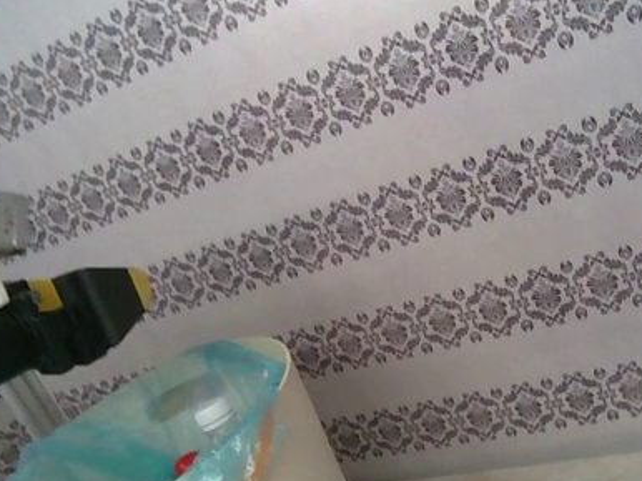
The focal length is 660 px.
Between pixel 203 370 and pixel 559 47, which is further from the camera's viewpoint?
pixel 203 370

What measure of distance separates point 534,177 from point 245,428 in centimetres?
37.0

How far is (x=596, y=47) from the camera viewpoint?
57.5 centimetres

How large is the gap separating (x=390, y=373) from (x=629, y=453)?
0.29 metres

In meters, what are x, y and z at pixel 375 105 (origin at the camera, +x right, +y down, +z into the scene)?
(0.055, -0.133, 0.664)

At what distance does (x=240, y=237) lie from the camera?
77.7cm

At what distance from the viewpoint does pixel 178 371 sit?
68.7 centimetres

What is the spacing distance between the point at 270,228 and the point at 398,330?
0.19 metres

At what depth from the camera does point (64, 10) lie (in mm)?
742

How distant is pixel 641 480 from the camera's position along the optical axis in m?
0.64

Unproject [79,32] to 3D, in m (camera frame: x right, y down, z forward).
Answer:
(-0.258, -0.222, 0.746)

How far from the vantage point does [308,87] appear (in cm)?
68.0

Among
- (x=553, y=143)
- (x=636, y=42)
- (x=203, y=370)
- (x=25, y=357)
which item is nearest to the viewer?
(x=25, y=357)

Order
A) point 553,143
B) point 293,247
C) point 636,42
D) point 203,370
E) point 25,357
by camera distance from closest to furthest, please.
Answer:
point 25,357
point 636,42
point 553,143
point 203,370
point 293,247

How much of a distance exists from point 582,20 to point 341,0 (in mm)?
222

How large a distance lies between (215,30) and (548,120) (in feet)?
1.13

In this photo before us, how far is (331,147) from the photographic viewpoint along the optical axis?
69.7 centimetres

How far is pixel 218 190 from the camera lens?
0.76 m

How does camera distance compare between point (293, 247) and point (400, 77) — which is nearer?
point (400, 77)

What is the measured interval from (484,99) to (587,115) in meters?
0.10

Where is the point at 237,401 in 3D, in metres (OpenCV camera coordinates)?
(-0.085, 0.165, 0.664)

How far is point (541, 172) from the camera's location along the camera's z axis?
0.63m
